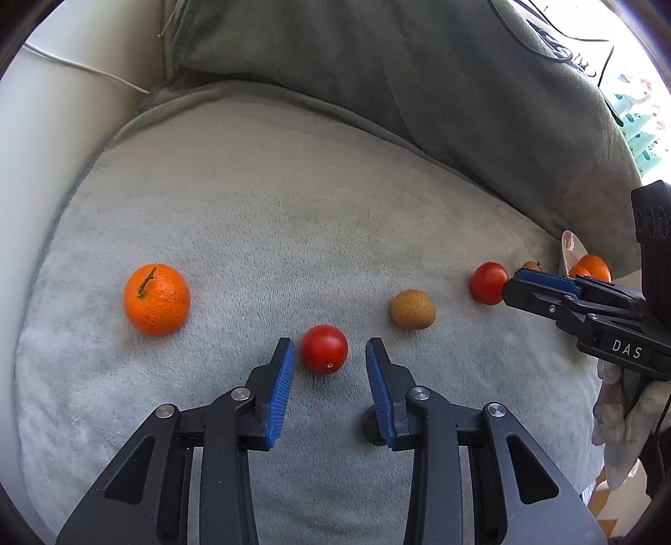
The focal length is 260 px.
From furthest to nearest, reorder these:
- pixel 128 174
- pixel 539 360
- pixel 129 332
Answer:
pixel 539 360 > pixel 128 174 > pixel 129 332

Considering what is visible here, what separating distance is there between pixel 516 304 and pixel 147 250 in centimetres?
23.7

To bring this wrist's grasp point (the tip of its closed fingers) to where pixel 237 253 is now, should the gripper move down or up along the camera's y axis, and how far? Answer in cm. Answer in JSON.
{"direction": "up", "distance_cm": 5.0}

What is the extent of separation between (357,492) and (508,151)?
1.018 ft

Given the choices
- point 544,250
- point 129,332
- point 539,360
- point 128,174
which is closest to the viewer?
point 129,332

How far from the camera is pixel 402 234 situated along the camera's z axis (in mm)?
184

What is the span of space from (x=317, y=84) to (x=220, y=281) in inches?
7.69

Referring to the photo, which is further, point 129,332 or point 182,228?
point 182,228

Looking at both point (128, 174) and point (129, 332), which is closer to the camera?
point (129, 332)

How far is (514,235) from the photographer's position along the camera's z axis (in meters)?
0.23

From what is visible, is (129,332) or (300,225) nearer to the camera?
(129,332)

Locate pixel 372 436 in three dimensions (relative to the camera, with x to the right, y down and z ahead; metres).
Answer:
(0.022, 0.084, 0.117)

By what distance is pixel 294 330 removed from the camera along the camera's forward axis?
0.454 ft

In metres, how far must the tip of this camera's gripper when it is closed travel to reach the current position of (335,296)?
0.03

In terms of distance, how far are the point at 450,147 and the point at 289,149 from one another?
0.532 ft

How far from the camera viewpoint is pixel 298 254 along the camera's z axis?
0.15 meters

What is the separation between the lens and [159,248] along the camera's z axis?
0.430ft

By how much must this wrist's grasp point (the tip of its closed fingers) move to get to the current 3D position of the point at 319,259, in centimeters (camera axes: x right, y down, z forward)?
(-0.7, -4.7, 2.7)

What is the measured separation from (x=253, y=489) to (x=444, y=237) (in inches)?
8.66

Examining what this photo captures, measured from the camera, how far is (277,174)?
172 millimetres

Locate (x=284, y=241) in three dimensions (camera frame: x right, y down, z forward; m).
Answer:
(-0.028, -0.023, 0.156)

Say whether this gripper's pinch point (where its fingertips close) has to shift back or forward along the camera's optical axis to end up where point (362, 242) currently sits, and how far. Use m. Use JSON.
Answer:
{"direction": "forward", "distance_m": 0.041}

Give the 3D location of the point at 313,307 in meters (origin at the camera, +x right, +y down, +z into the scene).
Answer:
(-0.010, 0.017, 0.146)

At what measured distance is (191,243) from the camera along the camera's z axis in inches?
5.43

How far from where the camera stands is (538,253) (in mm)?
242

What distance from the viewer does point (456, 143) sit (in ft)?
0.69

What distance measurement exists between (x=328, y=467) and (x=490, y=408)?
0.311 feet
